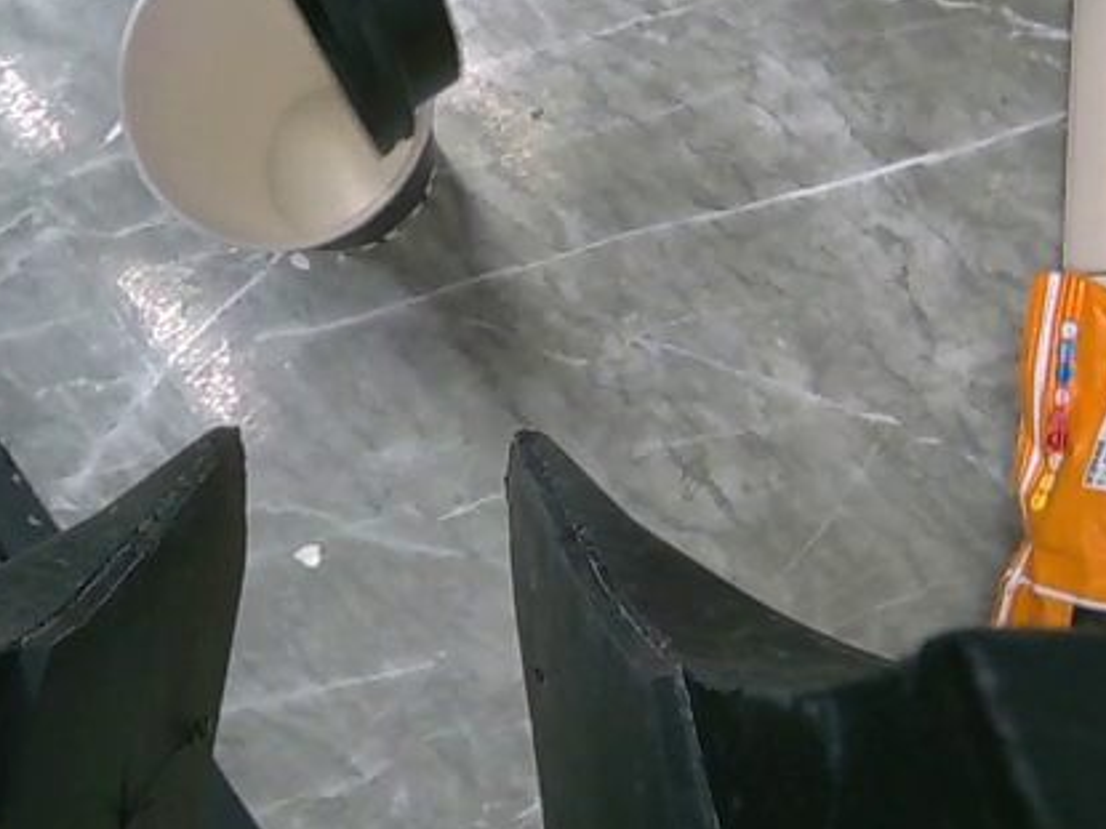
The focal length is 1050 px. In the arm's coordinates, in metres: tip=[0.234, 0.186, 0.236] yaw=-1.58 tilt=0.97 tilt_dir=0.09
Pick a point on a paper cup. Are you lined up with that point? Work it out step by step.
Paper cup: at (243, 129)
Spot straight below the gripper: (502, 430)
Gap right in the picture ≈ -0.088 m
Gap up in the picture ≈ 0.105 m
Picture right, in the arm's axes = (cos(yaw), sin(yaw)) = (cos(-1.58), sin(-1.58)) = (-0.009, -1.000)
Picture up, in the arm's axes = (-sin(yaw), cos(yaw)) = (1.000, -0.009)
Move = gap right · picture right + gap up · picture up = -0.088 · (-0.009, -1.000) + 0.105 · (1.000, -0.009) = (0.106, 0.087) m
Target = tip + move = (0.234, 0.186) + (0.106, 0.087) = (0.340, 0.273) m
Length of the move = √(0.106² + 0.087²) = 0.137 m
Lined up (within 0.02 m)? 0.137 ≥ 0.02, so no
